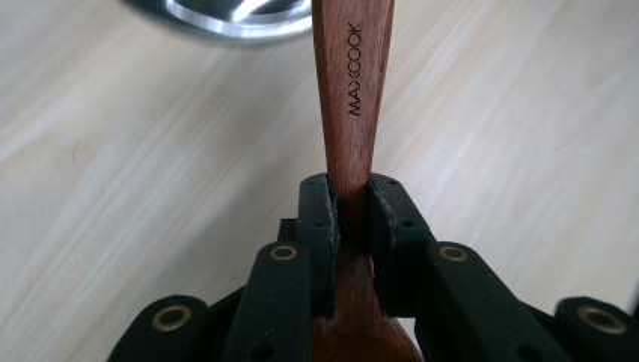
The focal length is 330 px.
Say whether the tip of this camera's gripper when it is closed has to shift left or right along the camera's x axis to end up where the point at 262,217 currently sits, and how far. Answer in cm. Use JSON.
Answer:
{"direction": "left", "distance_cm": 3.4}

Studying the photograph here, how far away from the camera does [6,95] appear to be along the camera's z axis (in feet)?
0.44

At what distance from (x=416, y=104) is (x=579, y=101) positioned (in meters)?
0.09

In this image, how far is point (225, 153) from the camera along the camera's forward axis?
144 millimetres

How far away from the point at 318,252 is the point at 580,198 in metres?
0.16

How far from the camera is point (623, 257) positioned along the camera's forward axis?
0.528 ft

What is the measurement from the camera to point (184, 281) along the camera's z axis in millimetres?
134

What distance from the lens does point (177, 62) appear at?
147 mm

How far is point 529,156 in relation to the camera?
0.534 feet

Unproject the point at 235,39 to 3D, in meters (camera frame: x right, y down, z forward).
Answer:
(-0.039, -0.066, 0.152)

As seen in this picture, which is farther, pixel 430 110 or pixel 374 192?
pixel 430 110

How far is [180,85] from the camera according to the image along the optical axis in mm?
146

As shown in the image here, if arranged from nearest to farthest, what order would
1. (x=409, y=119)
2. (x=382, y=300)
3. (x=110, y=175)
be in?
(x=382, y=300) → (x=110, y=175) → (x=409, y=119)

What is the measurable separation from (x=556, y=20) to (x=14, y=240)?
0.28 m

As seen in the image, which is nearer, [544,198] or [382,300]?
[382,300]

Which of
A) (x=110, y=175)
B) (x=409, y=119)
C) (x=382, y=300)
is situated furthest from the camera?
(x=409, y=119)

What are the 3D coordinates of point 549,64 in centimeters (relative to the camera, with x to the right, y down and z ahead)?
(12.2, -6.2, 17.2)

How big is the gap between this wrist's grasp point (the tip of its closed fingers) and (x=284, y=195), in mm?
40

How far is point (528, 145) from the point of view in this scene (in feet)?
0.54

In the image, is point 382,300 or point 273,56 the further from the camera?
point 273,56

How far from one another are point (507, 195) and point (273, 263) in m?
0.14

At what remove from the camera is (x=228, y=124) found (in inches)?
5.74

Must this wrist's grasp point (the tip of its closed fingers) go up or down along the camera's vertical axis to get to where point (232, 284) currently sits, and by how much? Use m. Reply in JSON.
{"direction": "down", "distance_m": 0.035}

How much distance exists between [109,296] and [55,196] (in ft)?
0.15

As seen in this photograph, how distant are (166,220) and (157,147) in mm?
32

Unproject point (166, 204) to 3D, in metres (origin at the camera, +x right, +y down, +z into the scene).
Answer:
(-0.064, 0.010, 0.137)

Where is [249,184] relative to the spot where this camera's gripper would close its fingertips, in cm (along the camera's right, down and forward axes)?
(-4.0, -0.6, 2.9)
